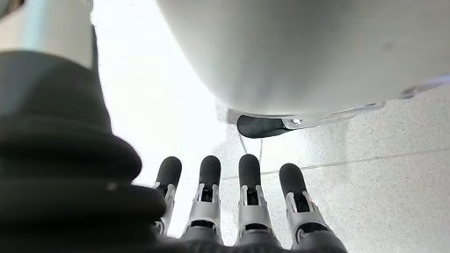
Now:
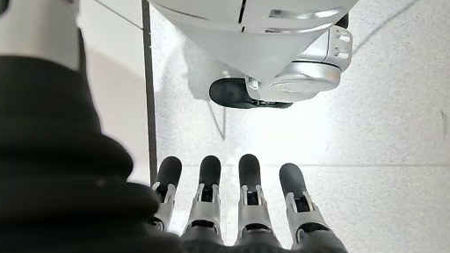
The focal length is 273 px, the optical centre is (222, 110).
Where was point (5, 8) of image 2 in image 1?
on the gripper
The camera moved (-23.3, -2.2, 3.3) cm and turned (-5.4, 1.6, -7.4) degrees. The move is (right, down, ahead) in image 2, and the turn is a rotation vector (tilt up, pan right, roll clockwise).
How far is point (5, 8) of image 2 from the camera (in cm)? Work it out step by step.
Match in image 1: it moves with the camera, so can't triangulate
Depth by eye: about 6.5 cm
